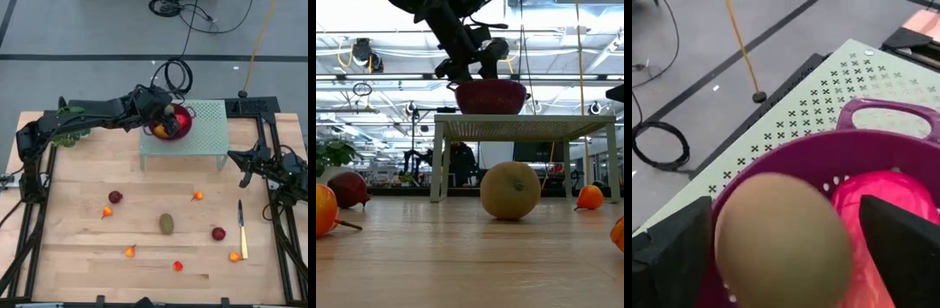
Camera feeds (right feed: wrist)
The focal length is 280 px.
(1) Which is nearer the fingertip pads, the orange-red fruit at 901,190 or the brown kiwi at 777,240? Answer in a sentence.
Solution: Closest is the brown kiwi.
